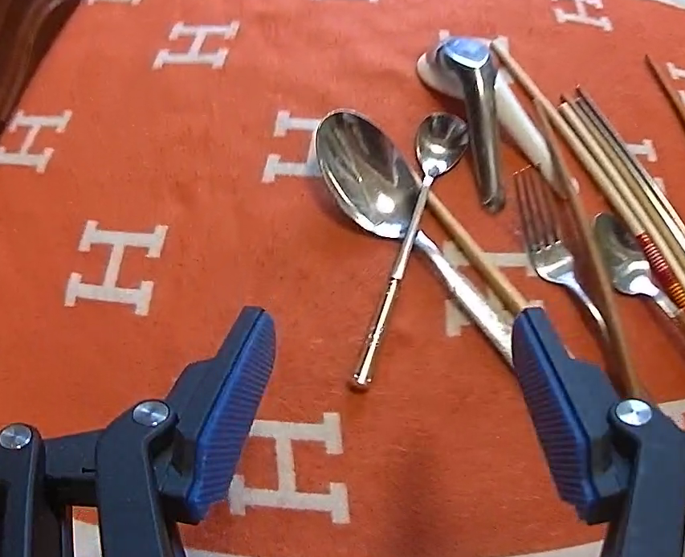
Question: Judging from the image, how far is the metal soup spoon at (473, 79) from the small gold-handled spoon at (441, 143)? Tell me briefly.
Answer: Around 1.5 inches, point to point.

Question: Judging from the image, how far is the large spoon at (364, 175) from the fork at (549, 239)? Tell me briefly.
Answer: Around 3.7 inches, point to point.

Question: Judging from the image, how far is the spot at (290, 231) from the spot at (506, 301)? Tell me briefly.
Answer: Around 4.0 inches, point to point.

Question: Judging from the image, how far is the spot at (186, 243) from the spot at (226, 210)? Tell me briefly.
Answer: Around 1.0 inches, point to point.

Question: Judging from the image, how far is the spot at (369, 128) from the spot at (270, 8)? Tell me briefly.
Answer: Around 5.4 inches, point to point.

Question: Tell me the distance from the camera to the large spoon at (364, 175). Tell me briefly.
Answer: 8.7 inches or so.

